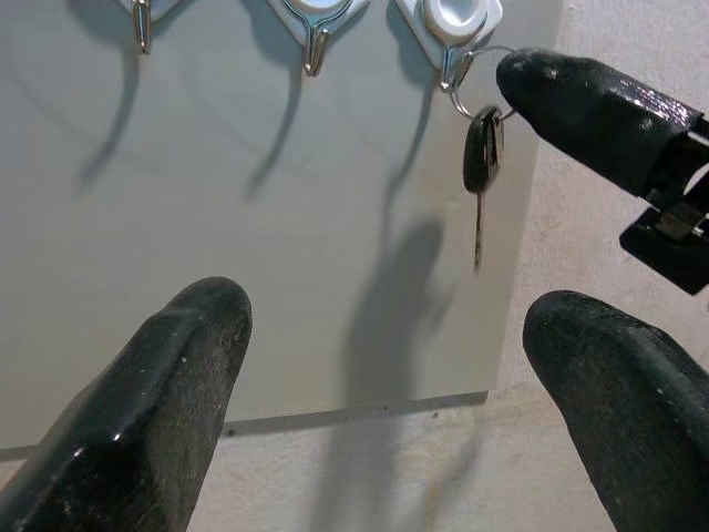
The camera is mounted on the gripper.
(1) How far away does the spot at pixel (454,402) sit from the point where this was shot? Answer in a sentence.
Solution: From where the picture was taken, the spot at pixel (454,402) is about 27.5 cm away.
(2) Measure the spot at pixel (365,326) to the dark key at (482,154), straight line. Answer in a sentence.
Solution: The spot at pixel (365,326) and the dark key at (482,154) are 10.5 cm apart.
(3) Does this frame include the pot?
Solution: No.
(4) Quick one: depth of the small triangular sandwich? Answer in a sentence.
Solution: I don't see any small triangular sandwich in this image.
